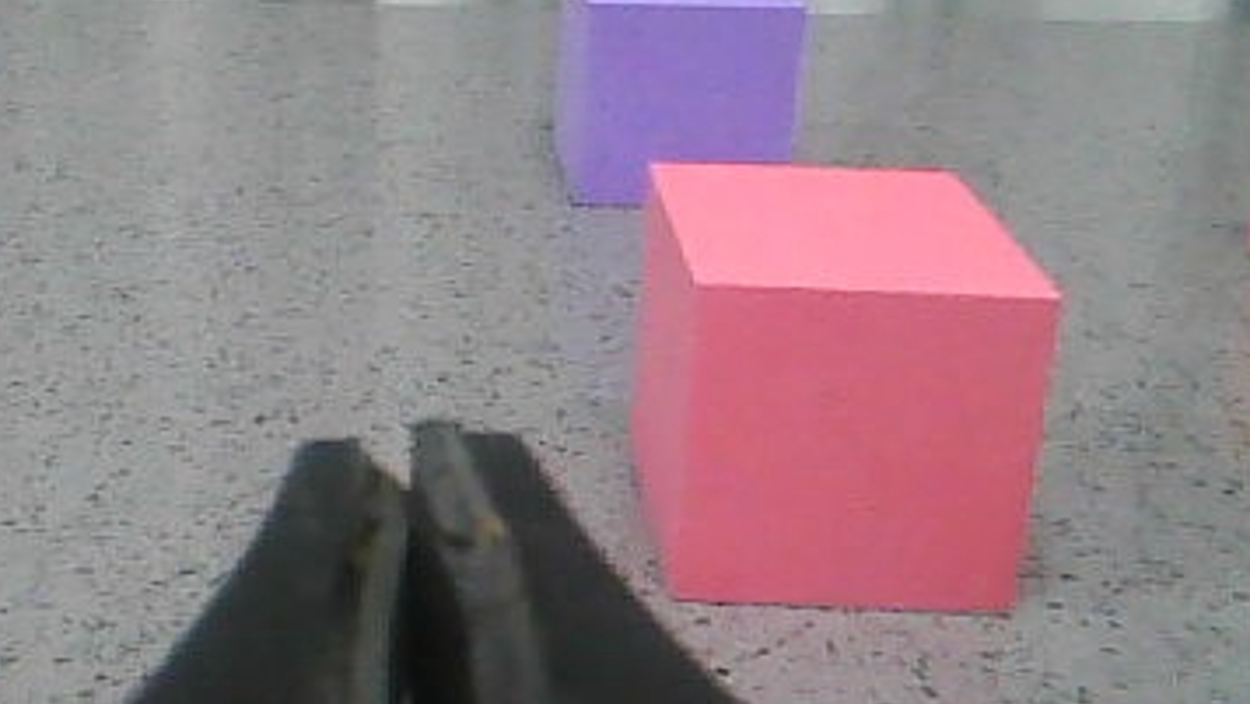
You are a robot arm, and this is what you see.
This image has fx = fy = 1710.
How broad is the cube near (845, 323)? 7.3 centimeters
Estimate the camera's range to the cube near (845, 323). 28.3 centimeters
